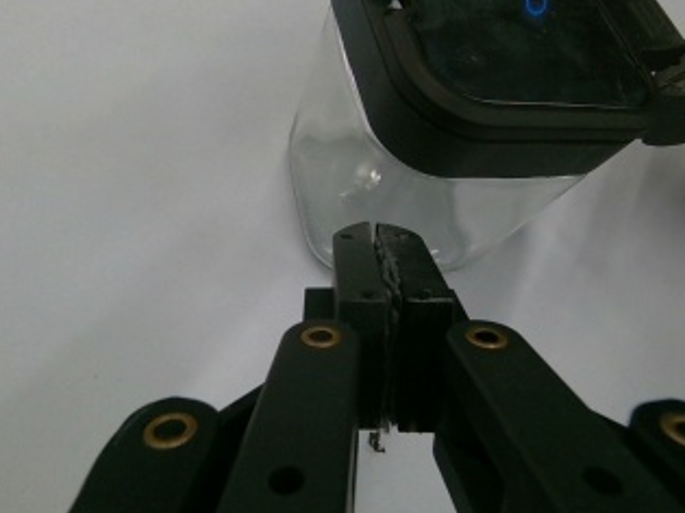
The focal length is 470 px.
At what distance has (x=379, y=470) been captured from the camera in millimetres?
144

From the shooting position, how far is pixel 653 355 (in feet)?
0.647

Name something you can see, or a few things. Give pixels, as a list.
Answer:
- glassy wall [344, 159]

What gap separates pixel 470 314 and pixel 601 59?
0.092 m

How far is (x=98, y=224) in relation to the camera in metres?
0.150

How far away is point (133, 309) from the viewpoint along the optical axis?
0.142 m

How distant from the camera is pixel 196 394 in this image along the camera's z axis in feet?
0.450

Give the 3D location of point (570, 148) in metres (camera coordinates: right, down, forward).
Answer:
(0.057, -0.027, 0.120)

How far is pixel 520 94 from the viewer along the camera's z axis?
11.3 centimetres

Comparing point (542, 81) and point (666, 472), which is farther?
point (542, 81)

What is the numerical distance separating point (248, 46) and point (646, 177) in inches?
8.31

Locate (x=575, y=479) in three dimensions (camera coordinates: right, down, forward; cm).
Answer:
(2.3, 2.2, 4.7)

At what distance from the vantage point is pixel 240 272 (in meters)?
0.158

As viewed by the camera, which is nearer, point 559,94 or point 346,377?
point 346,377

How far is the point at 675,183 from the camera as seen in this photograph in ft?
0.837

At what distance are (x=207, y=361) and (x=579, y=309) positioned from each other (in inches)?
5.84

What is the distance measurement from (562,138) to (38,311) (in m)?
0.150

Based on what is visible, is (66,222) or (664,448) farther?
(66,222)
